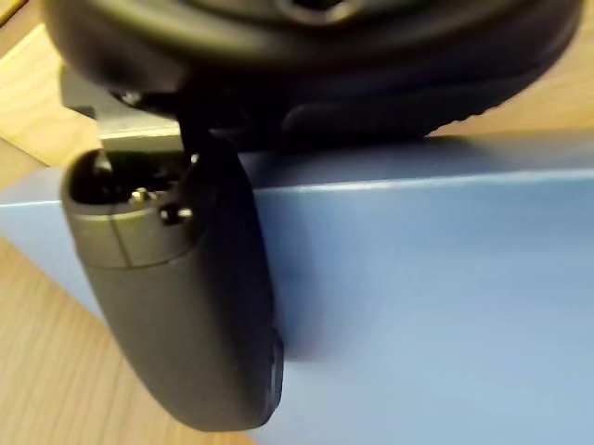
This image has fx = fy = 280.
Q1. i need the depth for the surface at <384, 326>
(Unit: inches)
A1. That's 3.6 in.

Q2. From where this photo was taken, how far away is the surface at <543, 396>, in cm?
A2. Somewhere near 10.0 cm.

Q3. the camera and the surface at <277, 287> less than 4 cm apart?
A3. No

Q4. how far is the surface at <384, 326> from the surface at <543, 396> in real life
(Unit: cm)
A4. They're about 6.7 cm apart.

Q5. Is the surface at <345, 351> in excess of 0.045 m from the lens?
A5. Yes

